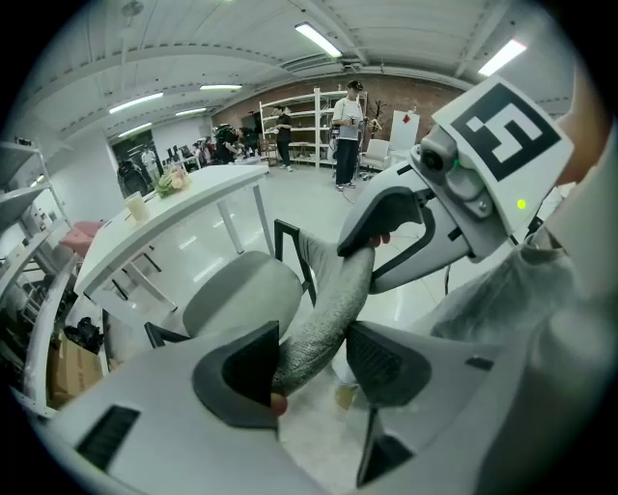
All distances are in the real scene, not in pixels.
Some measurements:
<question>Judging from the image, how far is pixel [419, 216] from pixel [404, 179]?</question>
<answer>0.05m</answer>
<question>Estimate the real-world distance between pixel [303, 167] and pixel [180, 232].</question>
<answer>3.26m</answer>
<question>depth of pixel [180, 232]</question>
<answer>1.62m</answer>
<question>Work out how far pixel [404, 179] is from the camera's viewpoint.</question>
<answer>0.11m</answer>
